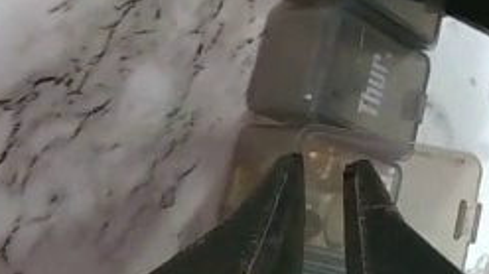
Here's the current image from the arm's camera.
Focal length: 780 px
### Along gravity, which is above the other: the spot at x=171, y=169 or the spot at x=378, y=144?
the spot at x=378, y=144

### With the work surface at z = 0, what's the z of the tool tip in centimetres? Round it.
~4 cm

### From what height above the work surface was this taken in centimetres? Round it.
~13 cm

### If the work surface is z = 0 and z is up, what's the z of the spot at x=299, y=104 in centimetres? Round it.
~2 cm

